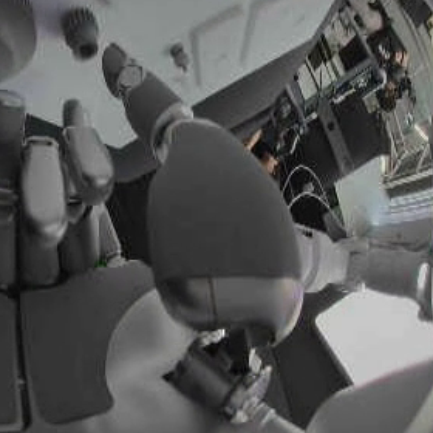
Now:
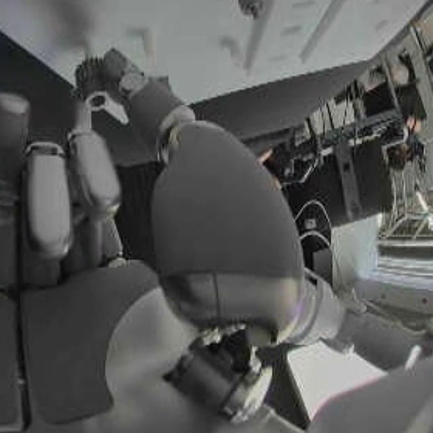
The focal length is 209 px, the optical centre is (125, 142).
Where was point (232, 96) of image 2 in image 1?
[198, 105]
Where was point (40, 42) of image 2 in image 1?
[57, 116]
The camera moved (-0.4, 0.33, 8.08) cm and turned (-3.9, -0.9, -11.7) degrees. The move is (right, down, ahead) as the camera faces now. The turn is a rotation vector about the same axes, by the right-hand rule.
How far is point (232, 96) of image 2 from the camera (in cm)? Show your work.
Match in image 1: (198, 105)
Lens distortion: too large to triangulate
Estimated depth ≈ 26.7 cm
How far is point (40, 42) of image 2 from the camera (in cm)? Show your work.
Match in image 1: (57, 116)
Lens distortion: too large to triangulate
Estimated depth ≈ 12.4 cm
